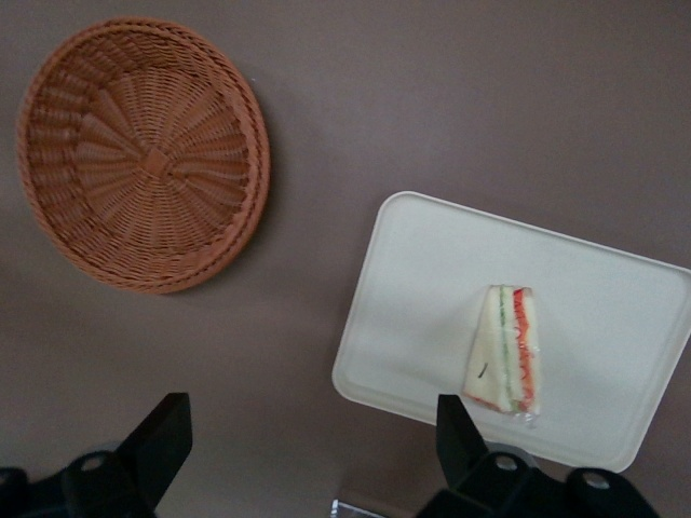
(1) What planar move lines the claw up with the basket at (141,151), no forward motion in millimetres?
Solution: left 230 mm, up 129 mm
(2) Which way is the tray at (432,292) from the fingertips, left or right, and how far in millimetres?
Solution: right 114 mm
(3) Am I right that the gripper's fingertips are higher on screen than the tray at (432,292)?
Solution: no
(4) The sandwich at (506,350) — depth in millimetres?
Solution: 457 mm
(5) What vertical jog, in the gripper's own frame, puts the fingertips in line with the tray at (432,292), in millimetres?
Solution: down 37 mm
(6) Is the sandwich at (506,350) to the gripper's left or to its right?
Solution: right
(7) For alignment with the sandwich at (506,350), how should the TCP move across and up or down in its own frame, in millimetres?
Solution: right 187 mm, down 89 mm
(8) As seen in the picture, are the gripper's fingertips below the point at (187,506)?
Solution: no
